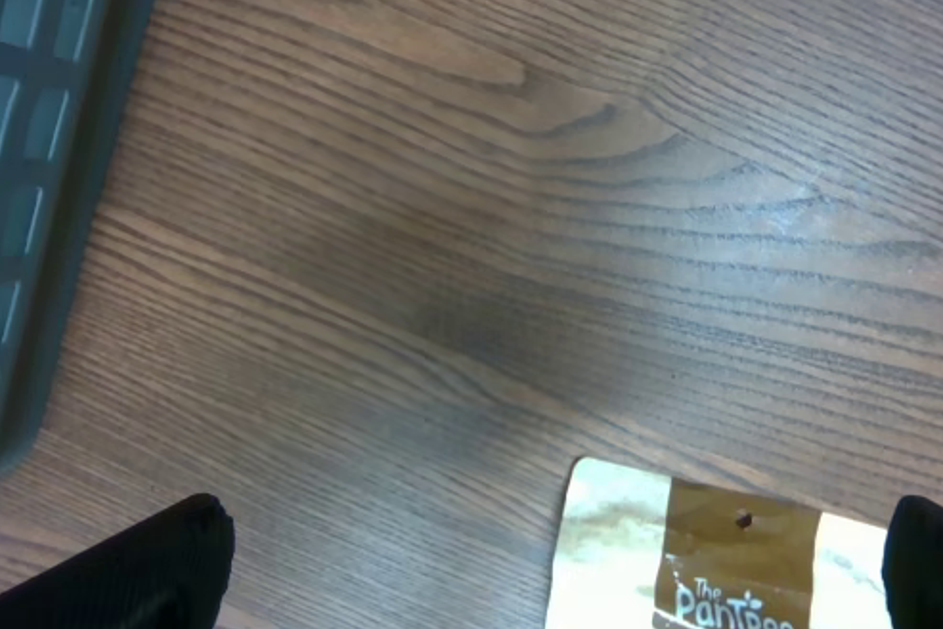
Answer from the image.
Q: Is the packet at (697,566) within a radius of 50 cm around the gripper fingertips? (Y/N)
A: Y
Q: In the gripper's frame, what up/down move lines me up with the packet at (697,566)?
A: 15.7 cm down
